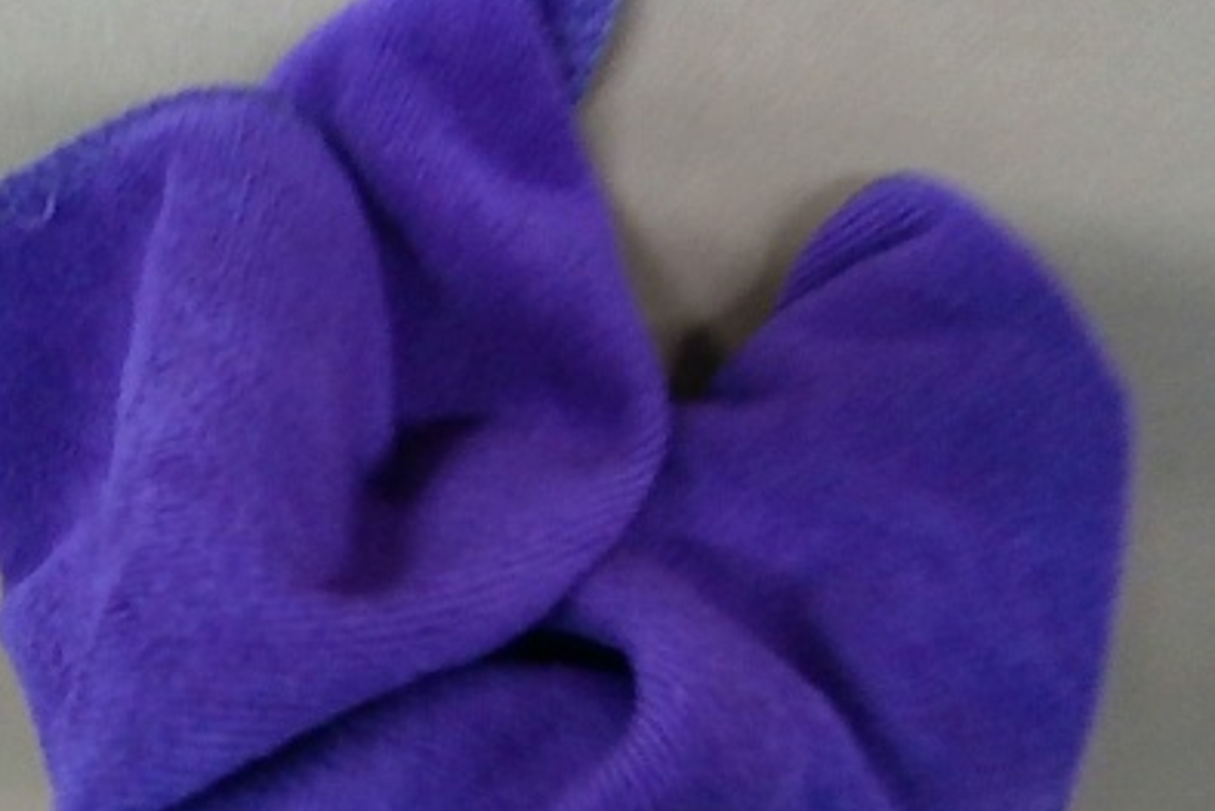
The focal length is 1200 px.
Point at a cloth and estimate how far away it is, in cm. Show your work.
Position in the image: (516, 553)
Edge pixels: (23, 684), (1111, 371)
Size in pixels = √((1111 - 23)² + (684 - 371)²) = 1132 px
True size ≈ 13.8 cm
Distance = focal length · true size / size in pixels = 1200 · 13.8 / 1132 = 14.6 cm
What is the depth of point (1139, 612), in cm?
17.6
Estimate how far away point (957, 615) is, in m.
0.146
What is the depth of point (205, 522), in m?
0.122
